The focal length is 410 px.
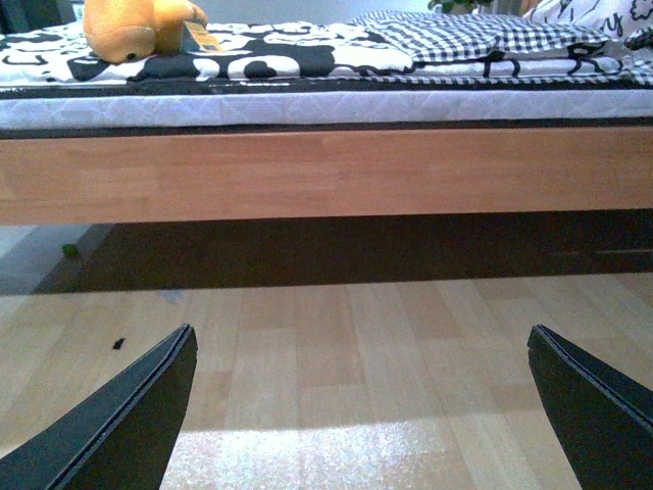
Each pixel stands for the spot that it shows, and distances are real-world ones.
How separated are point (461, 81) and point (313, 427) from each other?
2.253 feet

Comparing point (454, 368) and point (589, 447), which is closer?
point (589, 447)

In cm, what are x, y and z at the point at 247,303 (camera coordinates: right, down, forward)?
(-19.2, 13.4, 99.0)

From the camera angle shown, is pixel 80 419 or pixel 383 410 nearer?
pixel 80 419

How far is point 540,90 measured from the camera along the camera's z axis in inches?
29.31

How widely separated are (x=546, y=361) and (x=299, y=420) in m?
0.70

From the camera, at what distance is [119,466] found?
7.0 cm

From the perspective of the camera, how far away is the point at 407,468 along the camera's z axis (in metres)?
0.65

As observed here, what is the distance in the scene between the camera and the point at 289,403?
2.487 feet

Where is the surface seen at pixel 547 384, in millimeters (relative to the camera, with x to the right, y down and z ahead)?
(51, 31, 93)

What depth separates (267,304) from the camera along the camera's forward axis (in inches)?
38.73

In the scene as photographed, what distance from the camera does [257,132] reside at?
2.410 feet

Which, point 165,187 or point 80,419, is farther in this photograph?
point 165,187

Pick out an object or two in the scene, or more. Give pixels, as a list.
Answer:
- toy [138, 27]

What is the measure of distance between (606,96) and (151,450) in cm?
92.9

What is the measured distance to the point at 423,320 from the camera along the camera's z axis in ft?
3.08

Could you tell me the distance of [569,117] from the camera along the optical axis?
767 millimetres
